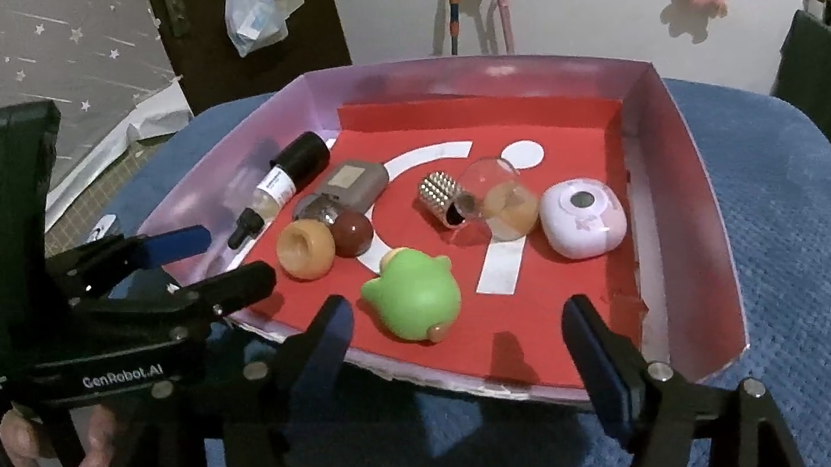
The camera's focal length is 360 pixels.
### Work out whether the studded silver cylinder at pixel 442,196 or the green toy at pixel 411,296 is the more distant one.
The studded silver cylinder is further.

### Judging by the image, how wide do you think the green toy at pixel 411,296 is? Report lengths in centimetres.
About 4.3cm.

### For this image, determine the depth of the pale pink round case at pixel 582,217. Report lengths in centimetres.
Maybe 17.5cm.

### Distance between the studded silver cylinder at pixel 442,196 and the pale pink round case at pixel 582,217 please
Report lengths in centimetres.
It's about 8.2cm.

